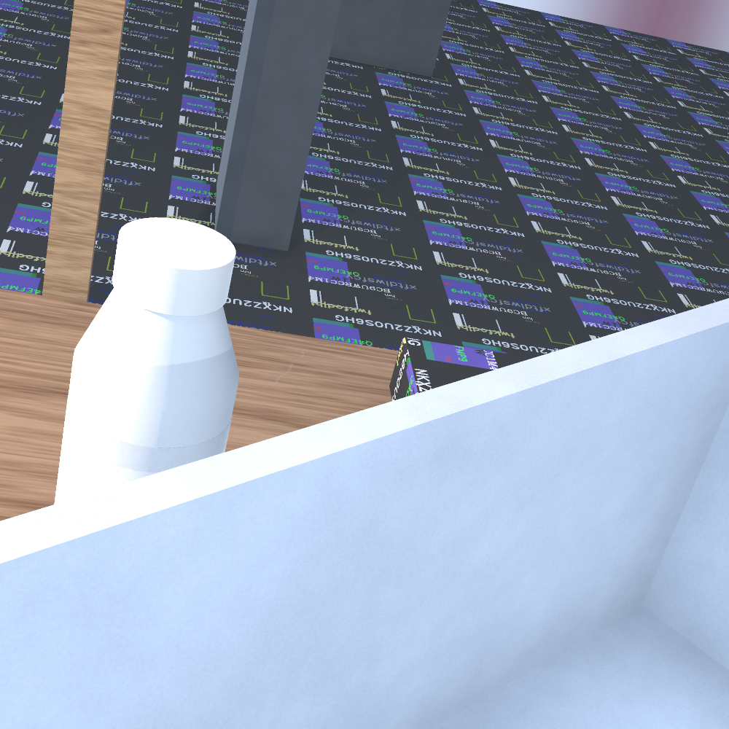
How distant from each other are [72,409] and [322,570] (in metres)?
0.097

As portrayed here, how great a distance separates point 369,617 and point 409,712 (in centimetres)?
5.7

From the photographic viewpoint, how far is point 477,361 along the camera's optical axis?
500 millimetres

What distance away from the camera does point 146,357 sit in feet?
1.009

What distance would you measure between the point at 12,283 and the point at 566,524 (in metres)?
1.677

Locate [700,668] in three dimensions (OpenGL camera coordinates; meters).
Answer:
(0.110, -0.099, -0.396)

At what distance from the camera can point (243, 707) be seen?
0.268 meters

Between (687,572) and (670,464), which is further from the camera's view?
(687,572)

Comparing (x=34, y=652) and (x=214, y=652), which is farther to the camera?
(x=214, y=652)

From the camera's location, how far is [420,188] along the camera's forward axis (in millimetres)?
2676

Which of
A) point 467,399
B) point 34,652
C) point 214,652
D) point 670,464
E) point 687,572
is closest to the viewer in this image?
point 34,652

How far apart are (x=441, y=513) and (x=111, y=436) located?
3.54 inches

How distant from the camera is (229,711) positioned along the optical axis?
0.868 ft

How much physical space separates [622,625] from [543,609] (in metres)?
0.060

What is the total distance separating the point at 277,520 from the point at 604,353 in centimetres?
11.0

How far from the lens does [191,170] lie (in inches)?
97.15

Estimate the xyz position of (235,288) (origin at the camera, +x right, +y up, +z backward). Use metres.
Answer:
(-0.218, 0.128, -2.053)

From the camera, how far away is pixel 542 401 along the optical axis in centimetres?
29.2

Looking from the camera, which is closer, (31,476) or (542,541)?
(542,541)

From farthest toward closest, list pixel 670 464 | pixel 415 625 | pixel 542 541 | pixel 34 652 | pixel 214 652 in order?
pixel 670 464
pixel 542 541
pixel 415 625
pixel 214 652
pixel 34 652

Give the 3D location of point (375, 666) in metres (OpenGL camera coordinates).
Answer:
(0.003, -0.075, -0.302)

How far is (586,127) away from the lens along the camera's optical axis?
134.05 inches

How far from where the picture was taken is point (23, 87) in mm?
2667
